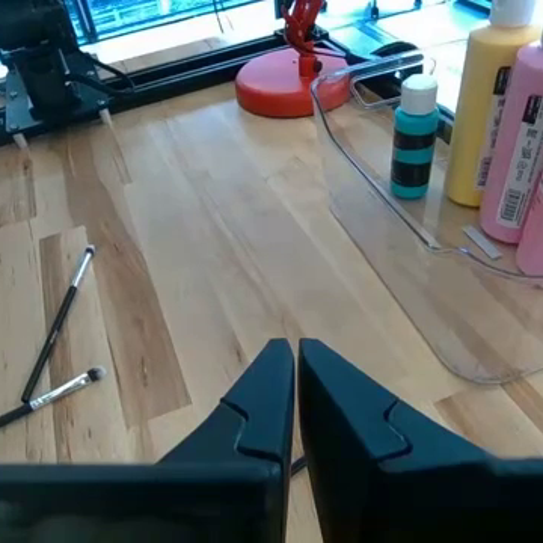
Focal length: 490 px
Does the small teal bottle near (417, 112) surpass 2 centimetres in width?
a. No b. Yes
b
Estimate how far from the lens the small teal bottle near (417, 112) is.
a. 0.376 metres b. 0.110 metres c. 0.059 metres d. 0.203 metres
a
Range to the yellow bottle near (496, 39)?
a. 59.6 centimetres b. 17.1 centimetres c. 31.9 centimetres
c
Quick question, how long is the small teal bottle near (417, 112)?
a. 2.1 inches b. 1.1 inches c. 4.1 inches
c
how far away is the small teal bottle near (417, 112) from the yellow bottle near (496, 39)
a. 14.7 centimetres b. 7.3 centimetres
b
